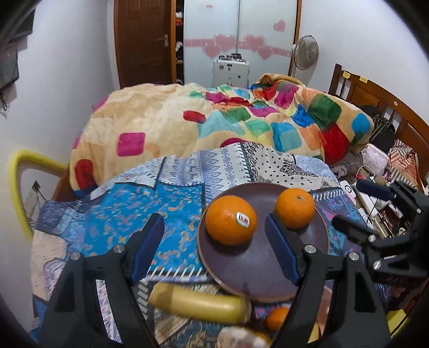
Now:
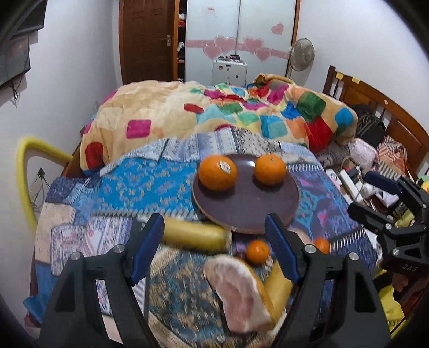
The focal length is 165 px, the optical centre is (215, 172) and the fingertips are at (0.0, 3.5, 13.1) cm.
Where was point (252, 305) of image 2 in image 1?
out of view
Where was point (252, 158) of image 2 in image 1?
[272, 191]
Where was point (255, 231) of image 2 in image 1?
[280, 299]
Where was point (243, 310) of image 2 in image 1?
out of view
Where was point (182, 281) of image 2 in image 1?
out of view
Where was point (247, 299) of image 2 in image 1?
out of view
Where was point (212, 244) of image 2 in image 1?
[227, 317]
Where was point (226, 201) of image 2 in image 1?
[242, 257]
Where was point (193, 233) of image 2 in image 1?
[204, 309]
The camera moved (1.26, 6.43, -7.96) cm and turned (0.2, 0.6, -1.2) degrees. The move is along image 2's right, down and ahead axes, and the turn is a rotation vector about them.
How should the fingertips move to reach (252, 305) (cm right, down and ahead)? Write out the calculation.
Same point in image 1: out of view, so can't triangulate
Estimated depth ~ 12.1 cm
Right of the camera ~ 3.8 cm
Down from the camera ~ 13.1 cm
Offset = (right, down, depth) - fingertips = (3.8, 13.1, 12.1) - (0.0, 3.5, 13.1) = (3.8, 9.6, -1.0) cm
Would closing now pinch that exact spot? no
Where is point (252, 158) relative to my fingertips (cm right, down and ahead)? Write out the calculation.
Same point in image 1: (272, 191)
Lens distortion: small
With the camera's turn undone = (272, 191) rotated by (-0.2, -0.6, 1.2) degrees = (270, 193)
Shift in y = 193 - 158 = 35 px
Pixels from centre = 193 - 172 = 21 px
Depth = (focal length * move down - pixels from centre * move ahead) / shift = (165 * 6.43 - 21 * (-7.96)) / 35 = (1060.95 - (-167.16)) / 35 = 1228.11 / 35 = 35.1 cm
Right of the camera ~ 8.2 cm
Down from the camera ~ -3.1 cm
Offset = (right, down, depth) - fingertips = (8.2, -3.1, 35.1) - (0.0, 3.5, 13.1) = (8.2, -6.6, 22.0) cm
Would closing now pinch that exact spot? no
